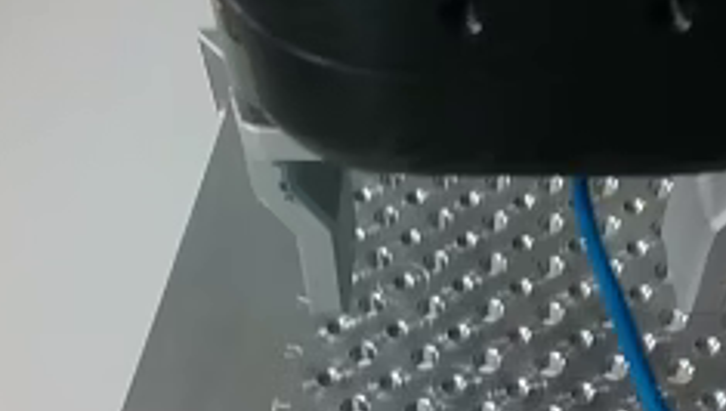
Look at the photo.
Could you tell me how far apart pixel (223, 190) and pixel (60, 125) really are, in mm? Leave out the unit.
107

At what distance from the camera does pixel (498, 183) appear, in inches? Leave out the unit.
13.7

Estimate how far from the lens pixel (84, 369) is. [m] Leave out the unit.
0.332

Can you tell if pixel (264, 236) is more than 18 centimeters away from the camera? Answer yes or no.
yes

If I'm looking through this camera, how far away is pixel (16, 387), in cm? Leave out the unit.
32.9

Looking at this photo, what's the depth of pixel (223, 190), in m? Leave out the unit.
0.361

